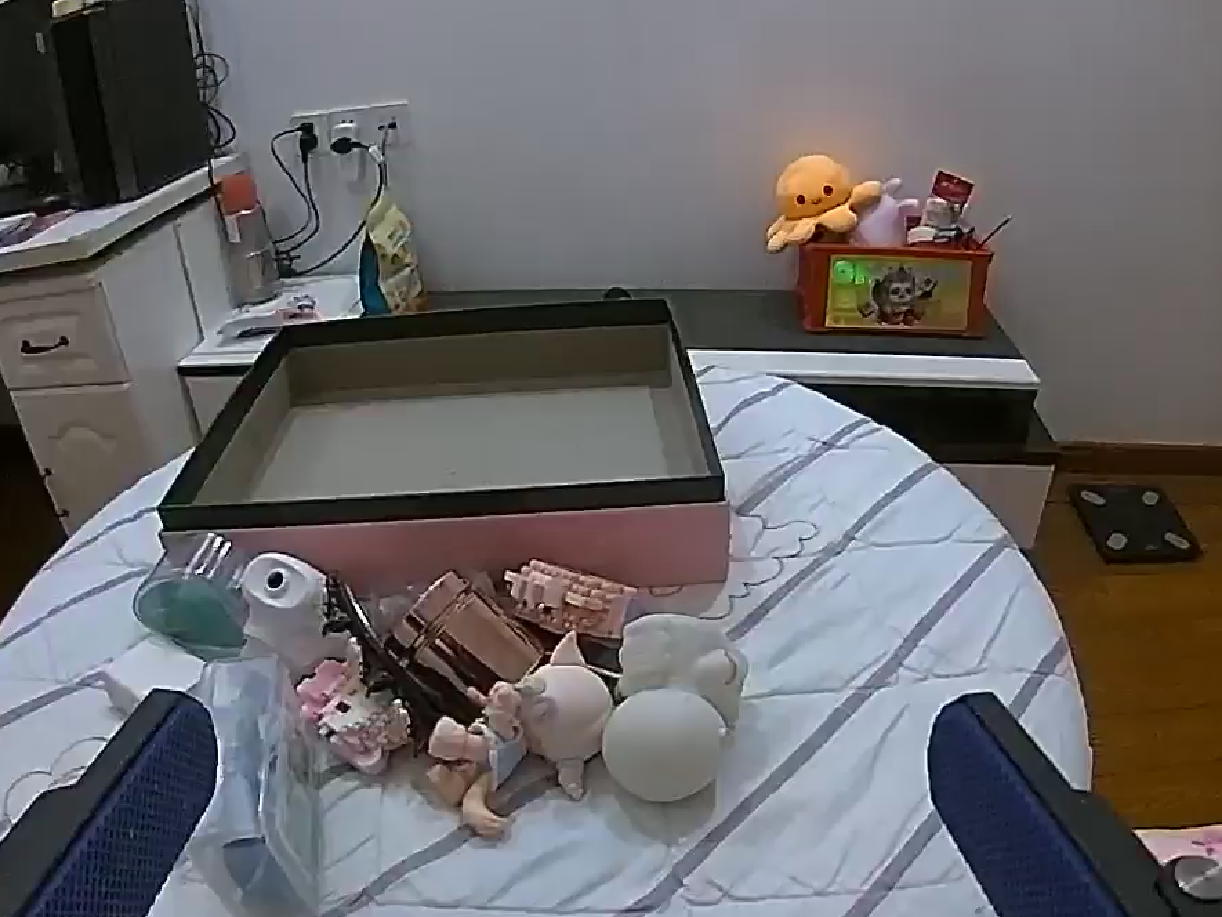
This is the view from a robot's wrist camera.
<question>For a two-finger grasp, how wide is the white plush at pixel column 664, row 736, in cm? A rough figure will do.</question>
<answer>Around 4 centimetres.</answer>
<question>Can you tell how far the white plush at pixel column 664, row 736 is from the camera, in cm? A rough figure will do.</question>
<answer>Around 29 centimetres.</answer>
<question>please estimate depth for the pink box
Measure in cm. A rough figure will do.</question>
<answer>Around 52 centimetres.</answer>
